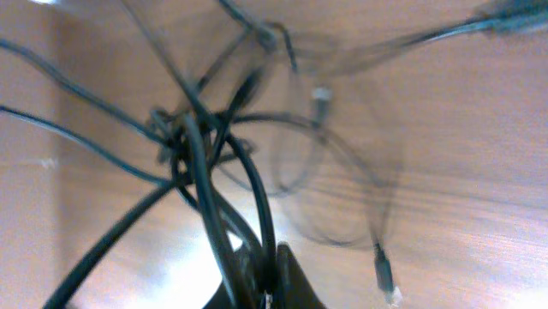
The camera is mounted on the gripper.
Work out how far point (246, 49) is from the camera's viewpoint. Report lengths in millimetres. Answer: approximately 398 mm
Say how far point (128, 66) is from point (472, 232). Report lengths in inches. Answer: approximately 24.3 in
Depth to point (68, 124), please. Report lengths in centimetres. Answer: approximately 70.7 cm
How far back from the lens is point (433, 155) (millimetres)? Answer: approximately 277 mm
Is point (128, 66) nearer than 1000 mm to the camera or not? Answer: yes
